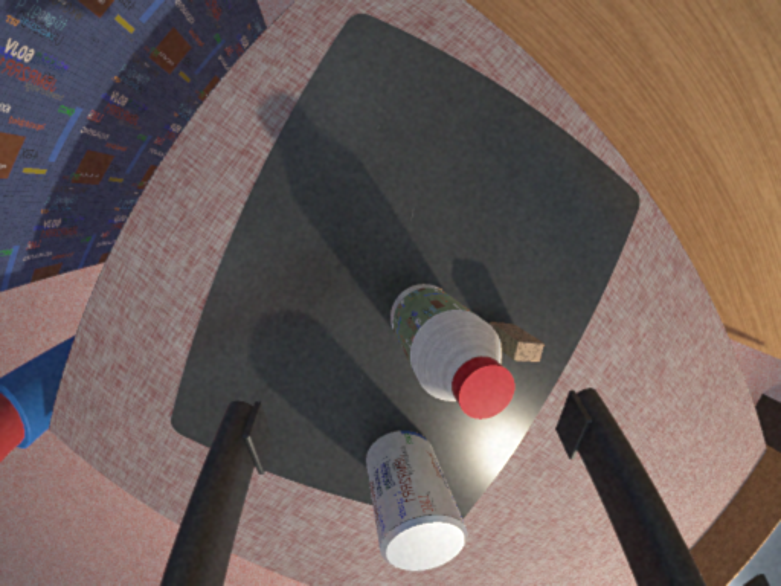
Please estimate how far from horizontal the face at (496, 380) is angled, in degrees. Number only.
0
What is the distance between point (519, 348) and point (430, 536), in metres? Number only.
0.16
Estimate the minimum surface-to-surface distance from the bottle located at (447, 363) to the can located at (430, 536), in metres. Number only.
0.08
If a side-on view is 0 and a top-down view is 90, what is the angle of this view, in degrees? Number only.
76
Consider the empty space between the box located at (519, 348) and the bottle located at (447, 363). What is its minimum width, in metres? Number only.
0.04
